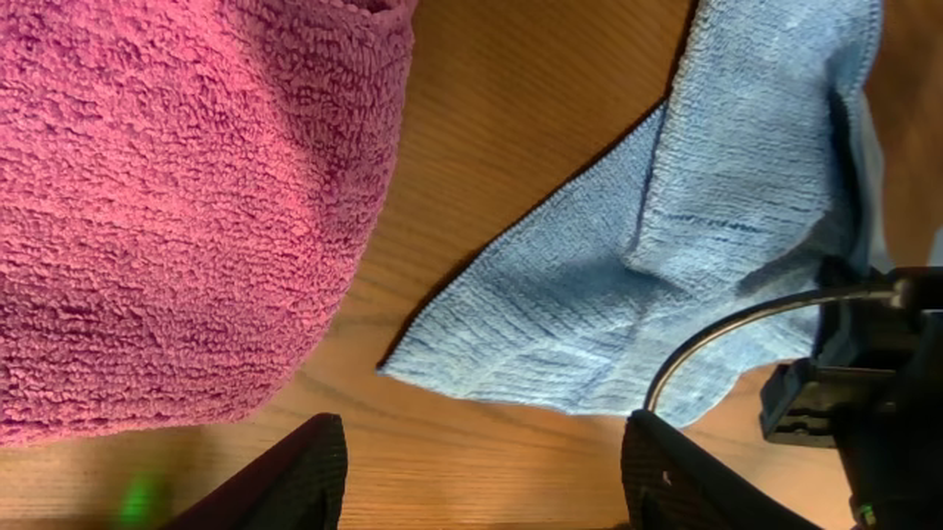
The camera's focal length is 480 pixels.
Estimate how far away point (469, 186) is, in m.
0.214
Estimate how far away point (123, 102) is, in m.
0.100
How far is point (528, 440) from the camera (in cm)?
33.9
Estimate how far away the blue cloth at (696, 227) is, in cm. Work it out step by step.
True size: about 27.8 cm
Endpoints: (538, 404), (879, 26)
Size in the image = sqrt((879 - 538)^2 + (404 - 26)^2) = 509 px
Distance from the camera = focal length * true size / size in the image = 480 * 27.8 / 509 = 26.2 cm
